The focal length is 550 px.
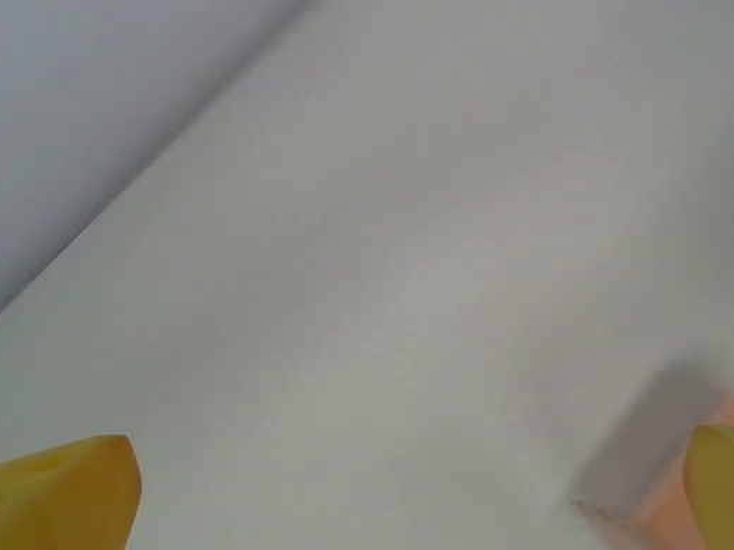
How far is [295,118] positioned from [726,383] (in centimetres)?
35.8

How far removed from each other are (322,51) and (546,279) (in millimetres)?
271

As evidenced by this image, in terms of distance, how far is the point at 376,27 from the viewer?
0.453m

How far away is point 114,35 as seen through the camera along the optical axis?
44.4cm

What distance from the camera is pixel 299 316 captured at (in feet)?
1.325

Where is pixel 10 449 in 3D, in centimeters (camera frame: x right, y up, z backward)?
(-28.6, -14.0, -45.5)

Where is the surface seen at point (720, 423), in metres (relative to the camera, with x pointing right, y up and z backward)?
(0.199, -0.083, -0.301)

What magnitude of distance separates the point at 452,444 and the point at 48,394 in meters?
0.332

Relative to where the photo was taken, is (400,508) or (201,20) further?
(201,20)

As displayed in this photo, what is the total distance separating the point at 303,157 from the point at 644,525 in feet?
1.114

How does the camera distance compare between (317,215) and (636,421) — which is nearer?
(636,421)

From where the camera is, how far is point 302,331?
15.74 inches

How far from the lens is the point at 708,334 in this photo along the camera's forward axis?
1.033ft

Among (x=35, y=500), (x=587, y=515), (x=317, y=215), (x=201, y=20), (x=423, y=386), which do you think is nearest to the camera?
(x=35, y=500)

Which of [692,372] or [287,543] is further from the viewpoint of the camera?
[287,543]

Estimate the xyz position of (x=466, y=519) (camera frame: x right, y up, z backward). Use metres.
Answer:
(0.060, -0.147, -0.332)

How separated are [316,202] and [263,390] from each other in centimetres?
14.5

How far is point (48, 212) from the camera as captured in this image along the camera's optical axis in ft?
1.661

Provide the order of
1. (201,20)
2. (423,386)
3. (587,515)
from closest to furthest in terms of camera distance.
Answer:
(587,515) → (423,386) → (201,20)

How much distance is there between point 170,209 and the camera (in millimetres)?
469

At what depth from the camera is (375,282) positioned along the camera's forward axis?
15.42 inches

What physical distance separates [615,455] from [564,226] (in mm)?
144

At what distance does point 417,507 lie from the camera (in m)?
0.343
